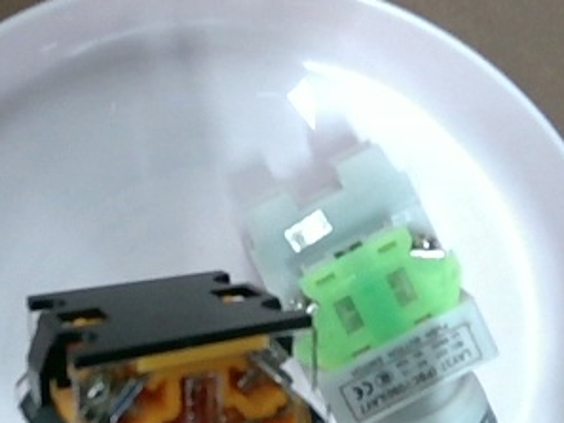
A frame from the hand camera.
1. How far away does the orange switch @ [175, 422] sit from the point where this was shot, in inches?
I'd estimate 3.9 inches.
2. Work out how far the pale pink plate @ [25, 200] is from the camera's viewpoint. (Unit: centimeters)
Maybe 16.3 centimeters.
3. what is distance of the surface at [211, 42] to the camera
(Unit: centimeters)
15.7 centimeters or so.
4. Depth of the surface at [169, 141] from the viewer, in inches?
Maybe 6.5 inches.
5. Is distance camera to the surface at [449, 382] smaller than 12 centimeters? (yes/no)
No.
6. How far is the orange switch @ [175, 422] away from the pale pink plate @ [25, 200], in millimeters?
Around 84 millimeters, point to point.
